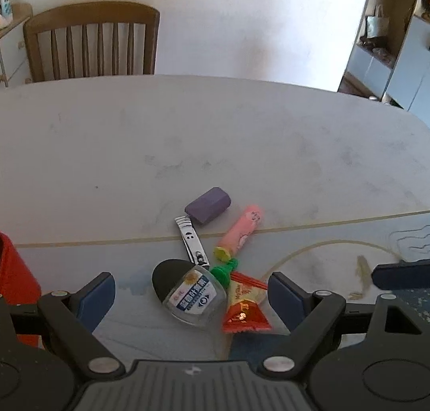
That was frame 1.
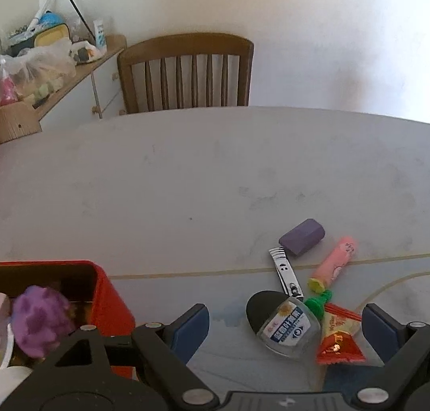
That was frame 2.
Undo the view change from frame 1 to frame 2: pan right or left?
right
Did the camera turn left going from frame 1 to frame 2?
yes
